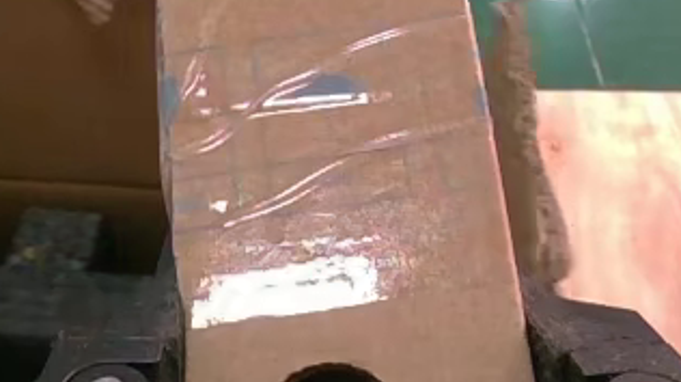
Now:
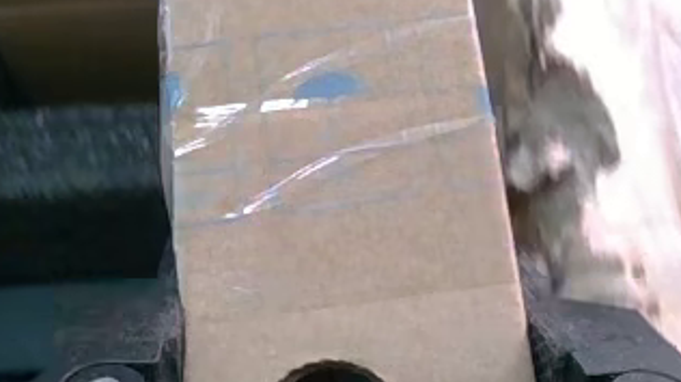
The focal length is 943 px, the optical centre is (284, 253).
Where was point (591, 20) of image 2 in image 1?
[619, 253]
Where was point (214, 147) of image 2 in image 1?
moved
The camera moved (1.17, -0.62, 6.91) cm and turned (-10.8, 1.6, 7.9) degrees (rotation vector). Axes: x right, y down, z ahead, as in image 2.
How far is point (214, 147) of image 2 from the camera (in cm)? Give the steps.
Match in image 1: it moved, so can't triangulate
Depth ≈ 14.4 cm
